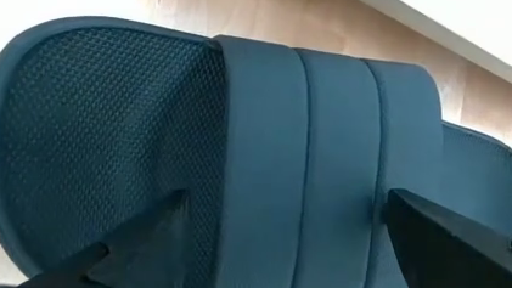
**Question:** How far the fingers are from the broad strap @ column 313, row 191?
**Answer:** The fingertips are 1.7 cm from the broad strap @ column 313, row 191.

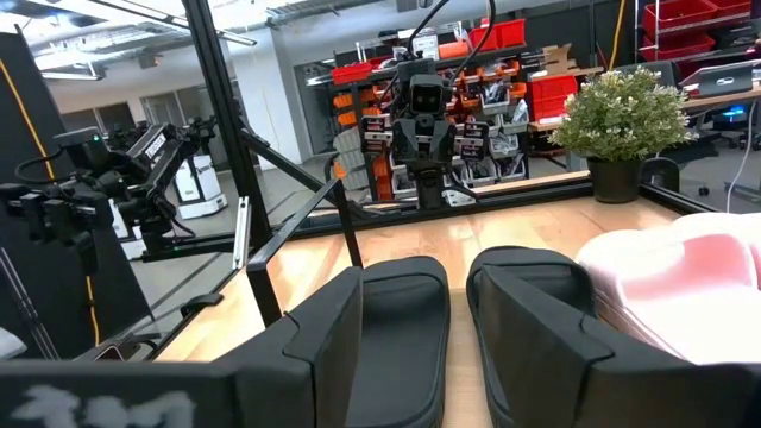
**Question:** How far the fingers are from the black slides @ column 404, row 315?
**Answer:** The fingertips are 23.0 cm from the black slides @ column 404, row 315.

